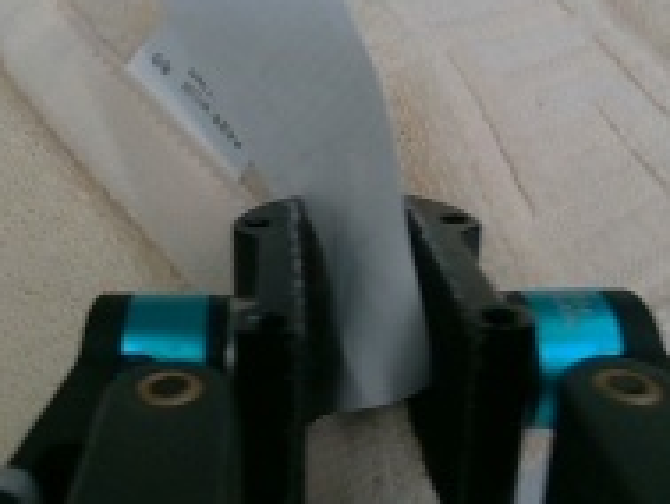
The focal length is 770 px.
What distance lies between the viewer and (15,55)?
13.2cm

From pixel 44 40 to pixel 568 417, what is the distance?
10.7cm

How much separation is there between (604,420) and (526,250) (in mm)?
59

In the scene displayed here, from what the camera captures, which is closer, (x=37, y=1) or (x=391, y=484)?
(x=391, y=484)

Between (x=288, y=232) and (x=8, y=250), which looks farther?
(x=8, y=250)

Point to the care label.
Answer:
(299, 104)

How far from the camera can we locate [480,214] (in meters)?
0.13

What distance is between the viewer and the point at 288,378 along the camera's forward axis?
0.247 feet

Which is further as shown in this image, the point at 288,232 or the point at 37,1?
the point at 37,1

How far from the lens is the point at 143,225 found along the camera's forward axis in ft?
0.35

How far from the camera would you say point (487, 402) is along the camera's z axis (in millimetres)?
76

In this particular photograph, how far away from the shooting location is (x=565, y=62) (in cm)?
14.1

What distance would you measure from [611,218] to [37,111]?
0.308 feet

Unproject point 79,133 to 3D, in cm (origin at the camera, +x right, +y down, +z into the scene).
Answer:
(-4.0, -1.9, 11.7)

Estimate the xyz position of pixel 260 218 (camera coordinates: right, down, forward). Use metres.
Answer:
(-0.009, -0.004, 0.096)

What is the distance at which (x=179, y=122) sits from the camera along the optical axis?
119 mm

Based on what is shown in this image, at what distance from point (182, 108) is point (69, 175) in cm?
2.1

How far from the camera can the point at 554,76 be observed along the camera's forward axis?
14.0 centimetres
